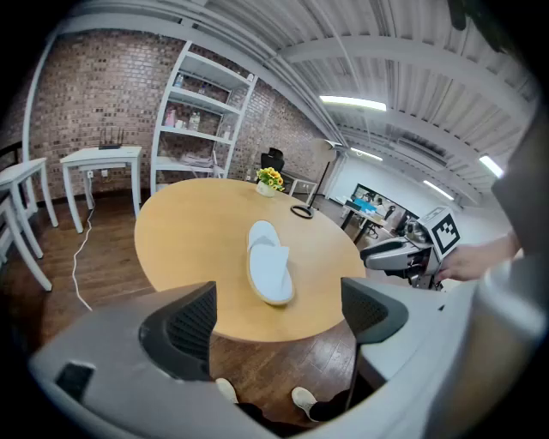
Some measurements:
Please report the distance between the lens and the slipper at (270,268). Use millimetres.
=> 287 mm.
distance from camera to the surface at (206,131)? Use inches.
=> 71.2 in.
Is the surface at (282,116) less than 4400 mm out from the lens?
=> Yes.
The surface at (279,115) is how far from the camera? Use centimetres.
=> 254.7 cm.
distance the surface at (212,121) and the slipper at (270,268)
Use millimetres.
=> 2553 mm.
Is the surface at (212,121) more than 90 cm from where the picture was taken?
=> Yes.
